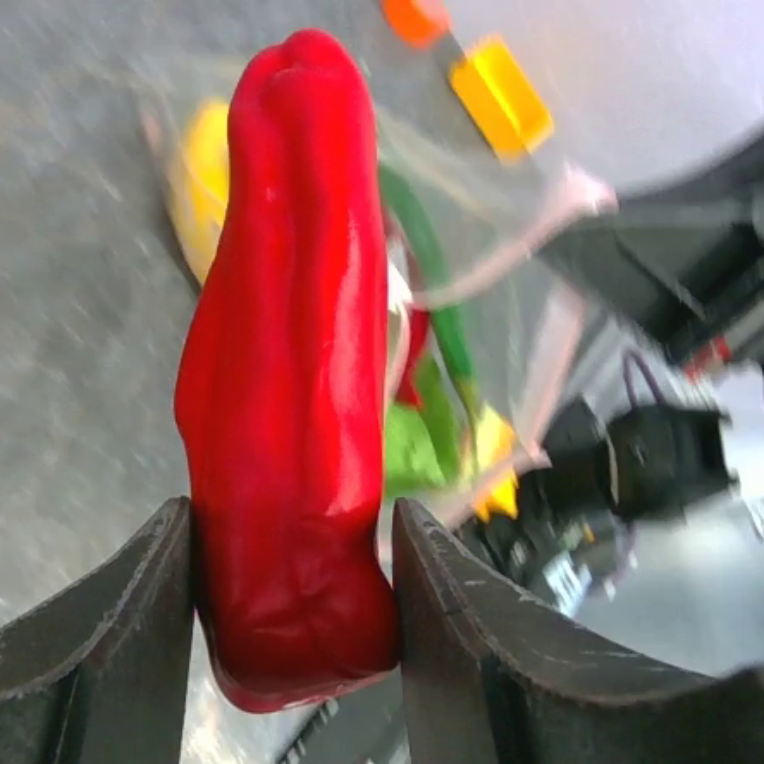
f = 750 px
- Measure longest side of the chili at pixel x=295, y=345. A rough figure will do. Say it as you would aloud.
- five inches
